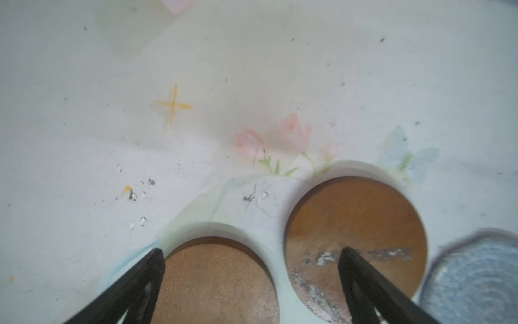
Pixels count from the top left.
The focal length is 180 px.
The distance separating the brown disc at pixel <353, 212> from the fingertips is 0.091 meters.
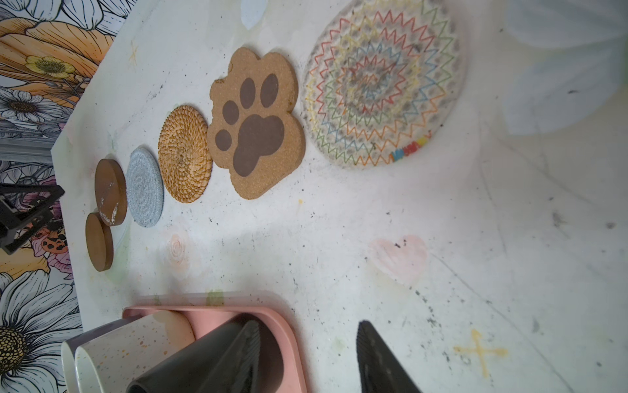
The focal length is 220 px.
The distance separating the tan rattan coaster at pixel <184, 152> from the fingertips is 0.249 meters.
